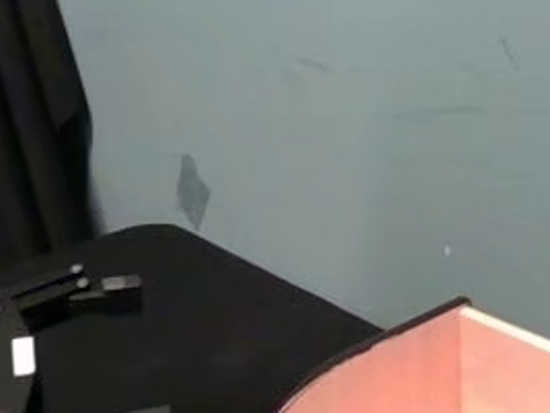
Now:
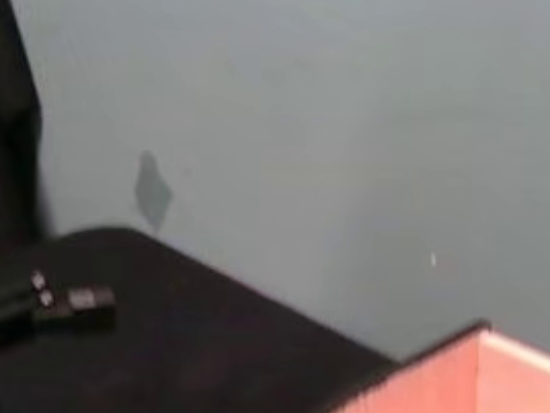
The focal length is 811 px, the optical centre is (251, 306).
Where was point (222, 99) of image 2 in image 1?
[253, 102]
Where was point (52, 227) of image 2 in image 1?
[103, 225]
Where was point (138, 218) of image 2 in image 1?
[181, 216]
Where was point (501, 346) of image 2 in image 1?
[480, 319]
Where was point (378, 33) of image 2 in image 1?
[390, 38]
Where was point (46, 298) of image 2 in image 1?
[82, 282]
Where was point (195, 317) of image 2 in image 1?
[230, 306]
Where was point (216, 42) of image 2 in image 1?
[247, 48]
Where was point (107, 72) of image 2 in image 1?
[150, 78]
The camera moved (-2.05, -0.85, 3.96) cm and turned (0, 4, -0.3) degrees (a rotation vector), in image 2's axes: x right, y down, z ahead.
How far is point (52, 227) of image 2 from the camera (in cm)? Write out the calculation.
Match in image 1: (103, 225)
Lens distortion: small
Corrected for the turn = (103, 225) rotated by (0, -4, 0.3) degrees = (44, 223)
Parallax in x = 44 - 52 = -8 px, too small to triangulate
Depth by eye ≈ 98.1 cm
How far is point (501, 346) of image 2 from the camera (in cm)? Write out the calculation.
Match in image 1: (480, 319)
Lens distortion: small
Corrected for the turn = (480, 319) rotated by (0, -4, 0.3) degrees = (420, 320)
Parallax in x = 420 - 501 = -81 px
Pixels from centre = 420 - 251 = 169 px
Depth = (focal length × move right - pixels from centre × move ahead) / parallax = (811 × (-2.05) - 169 × 3.96) / (-81) = (-1662.55 - 669.24) / (-81) = -2331.79 / (-81) = 28.8 cm
